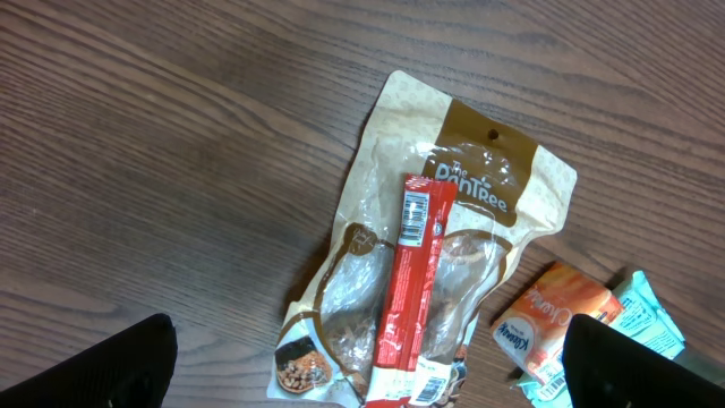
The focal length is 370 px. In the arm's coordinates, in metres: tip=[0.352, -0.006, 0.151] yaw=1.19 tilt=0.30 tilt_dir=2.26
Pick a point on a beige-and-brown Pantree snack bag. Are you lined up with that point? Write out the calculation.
Beige-and-brown Pantree snack bag: at (428, 137)
Spot straight below the gripper: (328, 209)
Error right in the picture ≈ 0.063 m
Error up in the picture ≈ 0.048 m
Picture right, in the arm's axes = (cos(yaw), sin(yaw)) = (cos(1.19), sin(1.19)) = (0.372, 0.928)
Picture up, in the arm's axes = (-sin(yaw), cos(yaw)) = (-0.928, 0.372)
Move = error right × picture right + error up × picture up = 0.063 × (0.372, 0.928) + 0.048 × (-0.928, 0.372) = (-0.021, 0.076) m
Target = tip + move = (0.352, -0.006) + (-0.021, 0.076) = (0.331, 0.070) m
Distance to move = √((-0.021)² + 0.076²) = 0.079 m
Lined up (within 0.02 m)? 0.079 ≥ 0.02, so no
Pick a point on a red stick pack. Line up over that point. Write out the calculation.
Red stick pack: at (428, 197)
Spot straight below the gripper: (328, 209)
Error right in the picture ≈ 0.058 m
Error up in the picture ≈ 0.013 m
Picture right, in the arm's axes = (cos(yaw), sin(yaw)) = (cos(1.19), sin(1.19)) = (0.372, 0.928)
Picture up, in the arm's axes = (-sin(yaw), cos(yaw)) = (-0.928, 0.372)
Move = error right × picture right + error up × picture up = 0.058 × (0.372, 0.928) + 0.013 × (-0.928, 0.372) = (0.010, 0.059) m
Target = tip + move = (0.352, -0.006) + (0.010, 0.059) = (0.362, 0.053) m
Distance to move = √(0.010² + 0.059²) = 0.060 m
Lined up before the move (within 0.02 m)? 0.060 ≥ 0.02, so no
